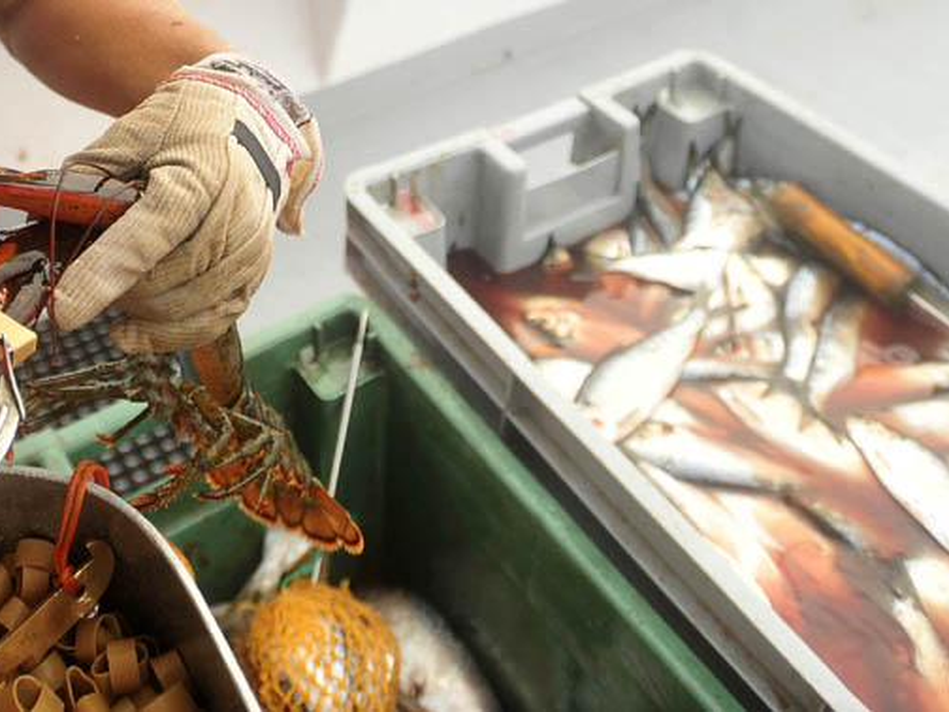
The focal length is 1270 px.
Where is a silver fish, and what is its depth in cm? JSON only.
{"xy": [707, 458], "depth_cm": 109.4}
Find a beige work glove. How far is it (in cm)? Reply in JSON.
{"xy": [193, 206], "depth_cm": 64.4}
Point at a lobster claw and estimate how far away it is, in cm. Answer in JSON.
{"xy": [23, 247], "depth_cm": 62.9}
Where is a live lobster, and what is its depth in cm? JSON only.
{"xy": [153, 381], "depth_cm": 84.4}
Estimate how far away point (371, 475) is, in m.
1.08
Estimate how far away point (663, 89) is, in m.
1.32
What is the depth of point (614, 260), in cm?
130.3
